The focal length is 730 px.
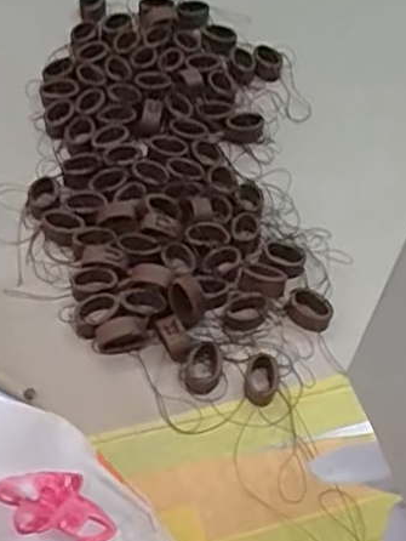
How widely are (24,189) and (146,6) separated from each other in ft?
0.522

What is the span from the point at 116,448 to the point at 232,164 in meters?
0.167

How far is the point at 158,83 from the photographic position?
0.417m

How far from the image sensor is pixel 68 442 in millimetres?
223

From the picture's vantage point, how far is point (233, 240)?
34.6cm

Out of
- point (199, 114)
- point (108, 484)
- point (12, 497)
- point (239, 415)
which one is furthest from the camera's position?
point (199, 114)

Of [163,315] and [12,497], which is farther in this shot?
[163,315]

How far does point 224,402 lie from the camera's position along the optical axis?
302 mm

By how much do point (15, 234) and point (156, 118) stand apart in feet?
0.330

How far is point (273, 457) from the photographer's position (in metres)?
0.284

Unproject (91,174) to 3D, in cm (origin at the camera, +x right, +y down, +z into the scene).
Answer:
(-5.5, -4.7, 37.1)

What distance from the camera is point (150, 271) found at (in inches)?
12.86

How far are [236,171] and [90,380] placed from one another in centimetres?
13.8

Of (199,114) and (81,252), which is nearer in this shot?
(81,252)

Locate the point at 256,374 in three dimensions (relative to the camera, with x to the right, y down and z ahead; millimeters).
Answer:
(23, 44, 311)

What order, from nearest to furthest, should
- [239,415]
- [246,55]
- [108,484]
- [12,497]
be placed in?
[12,497]
[108,484]
[239,415]
[246,55]

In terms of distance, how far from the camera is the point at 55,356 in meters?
0.312

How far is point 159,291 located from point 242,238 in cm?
5.3

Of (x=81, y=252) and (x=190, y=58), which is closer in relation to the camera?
(x=81, y=252)

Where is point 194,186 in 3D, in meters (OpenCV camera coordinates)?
(-0.004, -0.041, 0.367)

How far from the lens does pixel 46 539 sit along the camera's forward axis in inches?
7.80

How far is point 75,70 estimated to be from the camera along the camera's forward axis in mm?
418

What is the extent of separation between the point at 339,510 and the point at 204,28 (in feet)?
0.988
